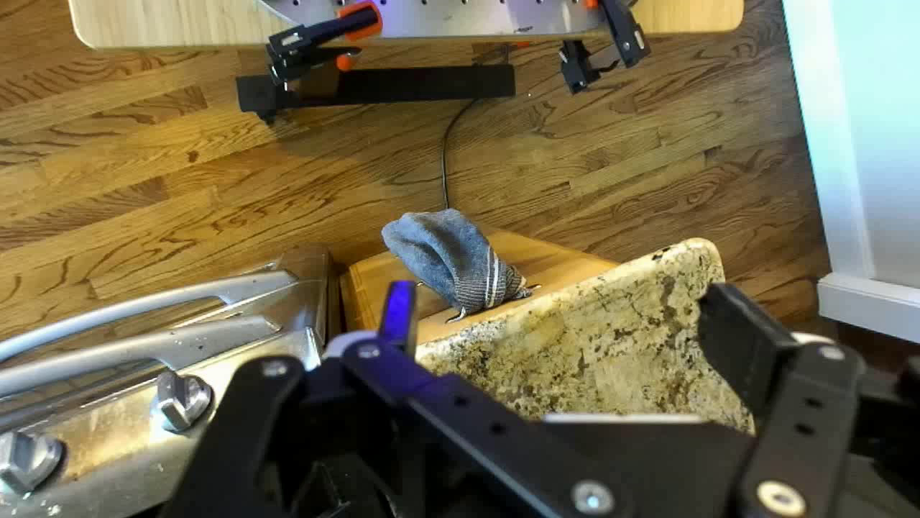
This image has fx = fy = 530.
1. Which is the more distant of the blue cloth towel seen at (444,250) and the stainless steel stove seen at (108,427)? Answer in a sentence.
Out of the blue cloth towel seen at (444,250) and the stainless steel stove seen at (108,427), the one further from the camera is the blue cloth towel.
